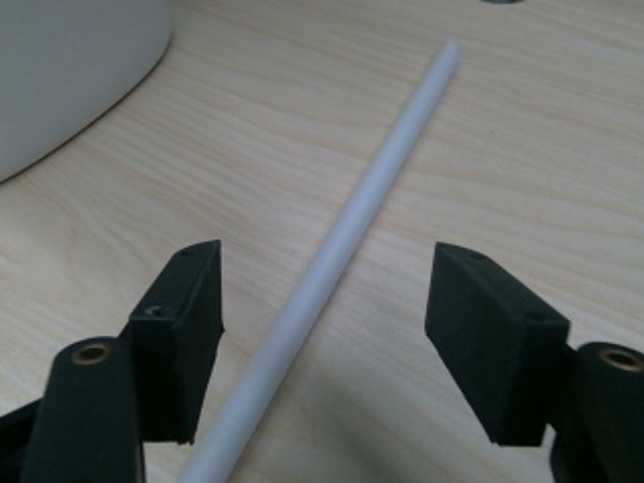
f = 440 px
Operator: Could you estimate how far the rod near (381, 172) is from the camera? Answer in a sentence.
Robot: The z-distance from the camera to the rod near (381, 172) is 17.9 centimetres.
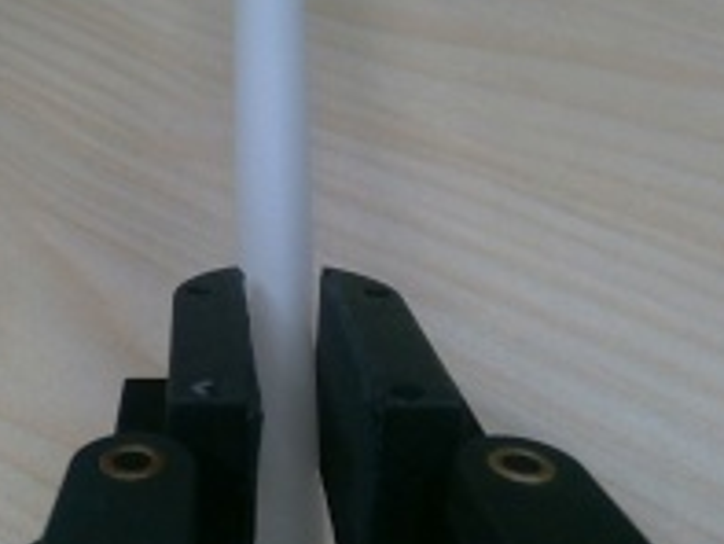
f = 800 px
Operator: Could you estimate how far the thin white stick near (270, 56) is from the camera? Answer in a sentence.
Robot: The z-distance from the camera to the thin white stick near (270, 56) is 13.1 centimetres.
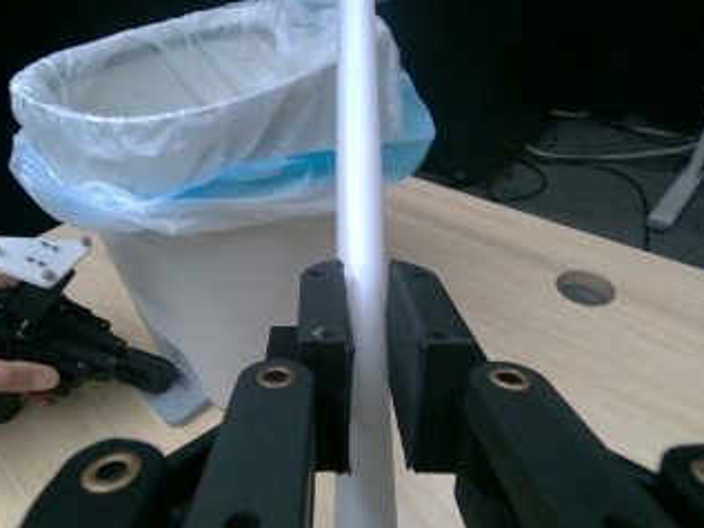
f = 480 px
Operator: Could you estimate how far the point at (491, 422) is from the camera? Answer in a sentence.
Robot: The z-distance from the camera to the point at (491, 422) is 6.3 centimetres.
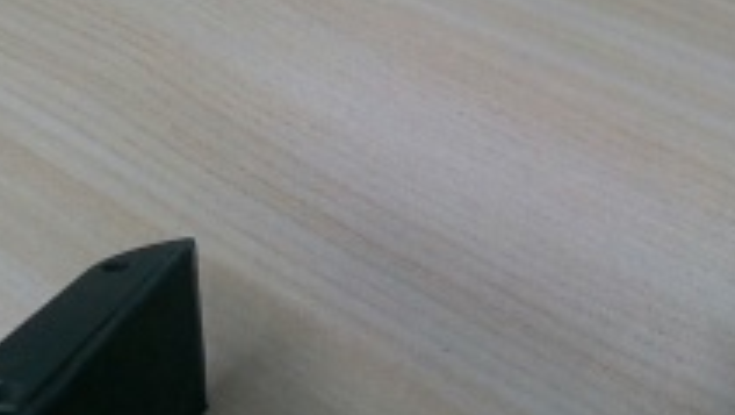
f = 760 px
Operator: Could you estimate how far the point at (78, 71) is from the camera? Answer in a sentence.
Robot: The z-distance from the camera to the point at (78, 71) is 13.4 centimetres.
